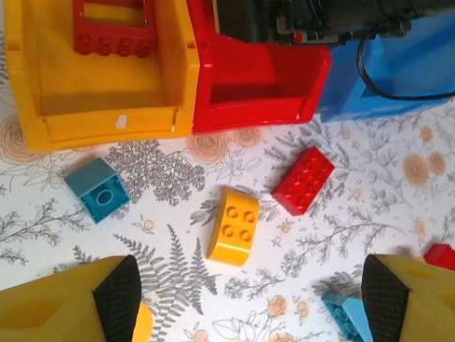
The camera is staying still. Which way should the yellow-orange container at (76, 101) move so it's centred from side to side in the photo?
Right.
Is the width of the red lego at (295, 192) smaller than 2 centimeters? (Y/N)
N.
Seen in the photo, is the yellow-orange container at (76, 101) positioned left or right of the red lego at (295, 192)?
Left.
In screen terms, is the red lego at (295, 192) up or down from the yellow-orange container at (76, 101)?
Down.
